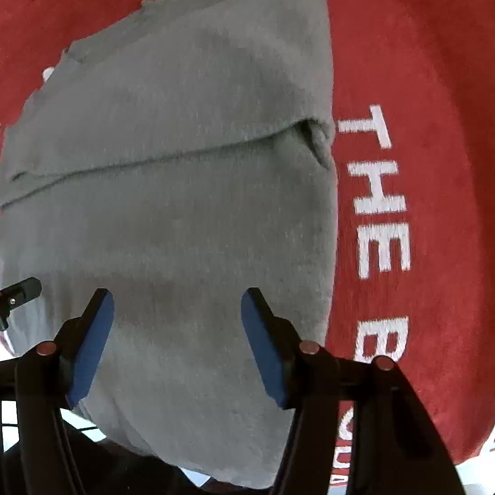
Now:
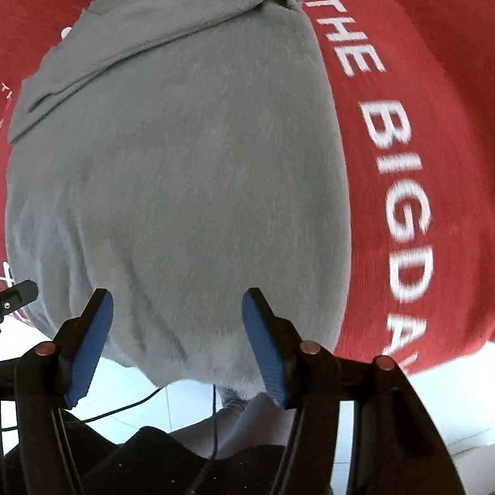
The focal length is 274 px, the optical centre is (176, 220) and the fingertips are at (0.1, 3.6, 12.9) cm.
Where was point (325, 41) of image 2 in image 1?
[348, 215]
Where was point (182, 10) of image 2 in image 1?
[169, 114]
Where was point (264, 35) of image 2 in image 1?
[269, 197]
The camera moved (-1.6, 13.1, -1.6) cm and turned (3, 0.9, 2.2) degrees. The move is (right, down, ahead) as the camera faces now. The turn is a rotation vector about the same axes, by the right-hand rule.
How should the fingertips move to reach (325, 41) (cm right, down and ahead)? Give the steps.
Same point in image 1: (348, 215)
Lens distortion: too large to triangulate
Estimated depth ≈ 14.9 cm
Right of the camera ≈ 11.1 cm
Down from the camera ≈ -13.3 cm
Offset = (right, down, depth) - fingertips = (11.1, -13.3, 14.9) - (0.1, 3.6, 12.9) = (11.0, -16.9, 2.0) cm
Would the fingertips close on that exact spot? no
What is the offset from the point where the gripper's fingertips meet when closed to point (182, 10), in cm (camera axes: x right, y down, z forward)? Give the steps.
Same point in image 1: (169, 114)
Lens distortion: too large to triangulate
Estimated depth ≈ 19.9 cm
Right of the camera ≈ 0.5 cm
Down from the camera ≈ -19.3 cm
Offset = (right, down, depth) - fingertips = (0.5, -19.3, 19.9) - (0.1, 3.6, 12.9) = (0.4, -22.9, 7.0) cm
Would the fingertips close on that exact spot? no
